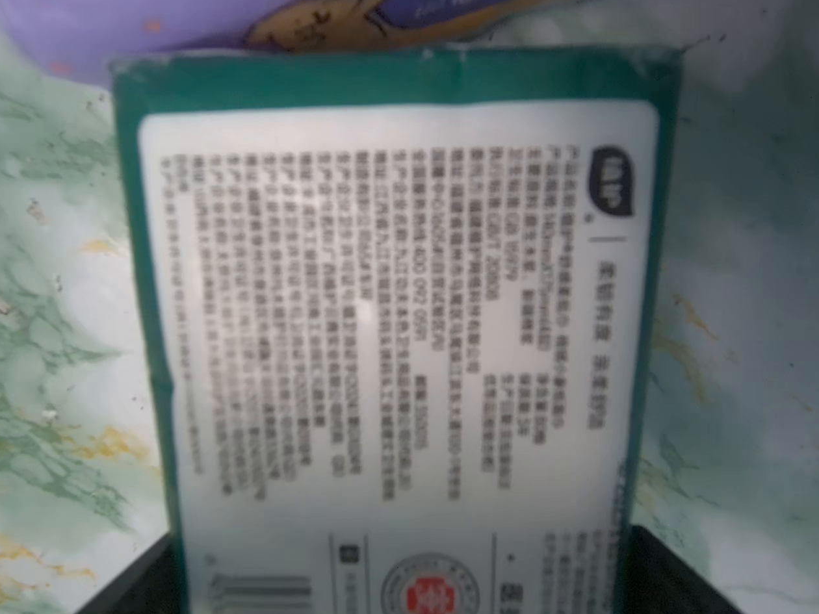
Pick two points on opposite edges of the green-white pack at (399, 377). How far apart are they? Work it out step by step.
Actual span ≈ 8.0 cm
Edges: (152, 380), (644, 375)
Span in pixels = √((644 - 152)² + (380 - 375)²) = 492 px
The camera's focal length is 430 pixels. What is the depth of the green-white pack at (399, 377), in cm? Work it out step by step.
Distance = focal length × actual span / span in pixels = 430 × 8.0 / 492 = 7.0 cm
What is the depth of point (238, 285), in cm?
6.7
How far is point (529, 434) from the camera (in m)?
0.072
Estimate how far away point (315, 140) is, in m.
0.062
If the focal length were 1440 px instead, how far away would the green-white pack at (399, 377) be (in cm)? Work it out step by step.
Distance = focal length × actual span / span in pixels = 1440 × 8.0 / 492 = 23.4 cm
